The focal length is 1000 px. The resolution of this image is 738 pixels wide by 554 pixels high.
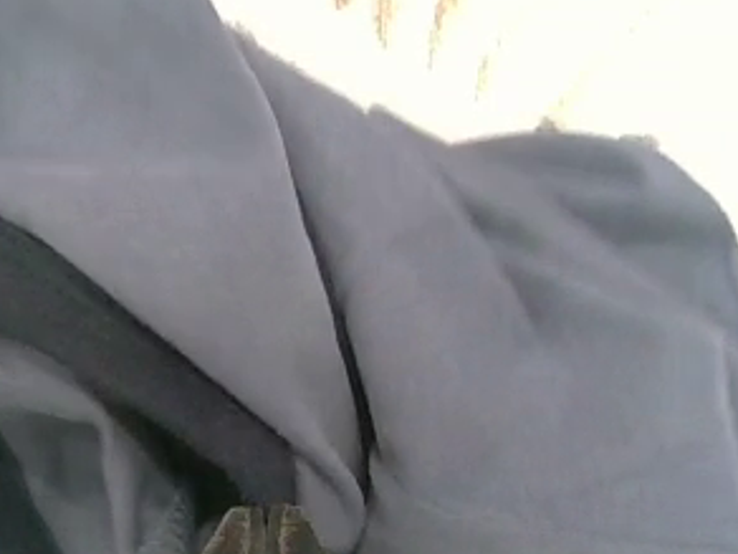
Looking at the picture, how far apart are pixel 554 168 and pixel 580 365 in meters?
0.047

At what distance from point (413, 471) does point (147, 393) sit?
0.045 meters

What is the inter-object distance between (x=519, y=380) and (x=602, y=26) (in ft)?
0.370

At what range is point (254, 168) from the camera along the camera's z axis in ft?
0.536

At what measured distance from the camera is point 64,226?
152 mm

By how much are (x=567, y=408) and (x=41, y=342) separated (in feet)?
0.288

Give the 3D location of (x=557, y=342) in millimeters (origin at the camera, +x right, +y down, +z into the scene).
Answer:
(32, 12, 177)

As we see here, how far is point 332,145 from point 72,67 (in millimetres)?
46

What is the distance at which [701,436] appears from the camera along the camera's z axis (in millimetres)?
170

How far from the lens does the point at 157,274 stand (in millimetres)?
152

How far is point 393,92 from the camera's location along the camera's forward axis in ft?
0.822

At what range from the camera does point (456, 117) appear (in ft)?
0.817

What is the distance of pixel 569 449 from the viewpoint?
167 mm

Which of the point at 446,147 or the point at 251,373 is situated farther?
the point at 446,147

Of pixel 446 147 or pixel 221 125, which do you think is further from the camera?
pixel 446 147

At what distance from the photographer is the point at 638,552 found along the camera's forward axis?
0.163 meters

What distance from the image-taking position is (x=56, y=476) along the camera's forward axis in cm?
18.8

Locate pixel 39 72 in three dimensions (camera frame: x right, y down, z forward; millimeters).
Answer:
(-57, -35, 172)

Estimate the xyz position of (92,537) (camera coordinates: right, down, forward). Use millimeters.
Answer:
(-54, 51, 187)

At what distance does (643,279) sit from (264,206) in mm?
75

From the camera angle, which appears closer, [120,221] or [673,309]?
[120,221]
